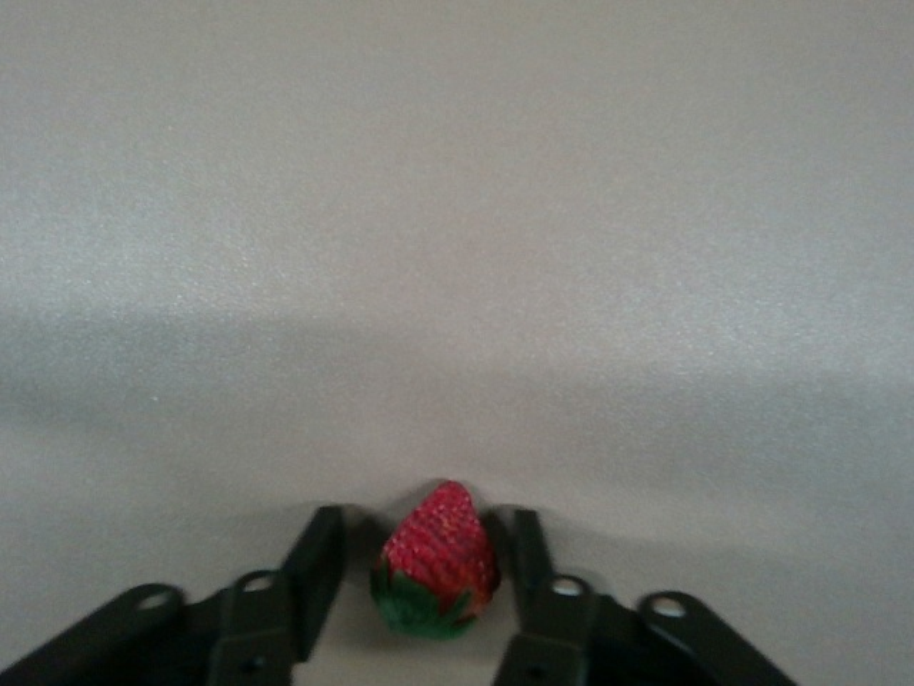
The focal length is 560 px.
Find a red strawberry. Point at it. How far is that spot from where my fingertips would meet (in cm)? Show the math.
Where the fingertips would meet: at (426, 558), depth ≈ 16.4 cm
Red strawberry: at (436, 578), depth ≈ 12.7 cm
Forward = object depth - fingertip depth = 12.7 - 16.4 = -3.7 cm
Right of the fingertips ≈ 0.4 cm
Down from the fingertips ≈ -0.9 cm
Distance = sqrt(forward^2 + right^2 + down^2) = sqrt((-3.7)^2 + 0.4^2 + (-0.9)^2) = 3.8 cm
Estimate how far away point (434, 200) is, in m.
0.154
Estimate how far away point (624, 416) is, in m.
0.154
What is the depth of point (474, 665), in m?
0.154
